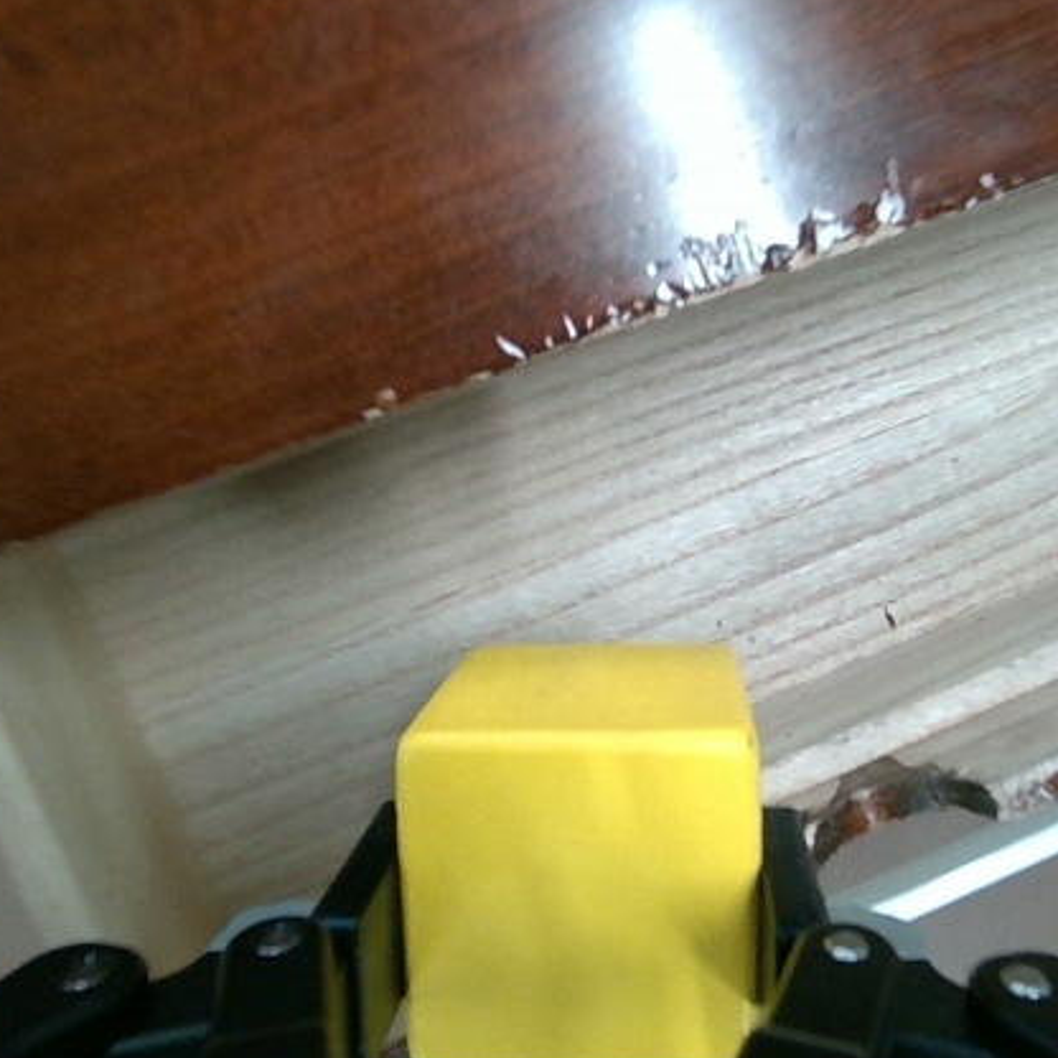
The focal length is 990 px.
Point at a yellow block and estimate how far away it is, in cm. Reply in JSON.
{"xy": [578, 855], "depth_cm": 13.3}
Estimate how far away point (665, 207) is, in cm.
16.2
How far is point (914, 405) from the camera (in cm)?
26.0
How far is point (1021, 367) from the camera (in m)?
0.26
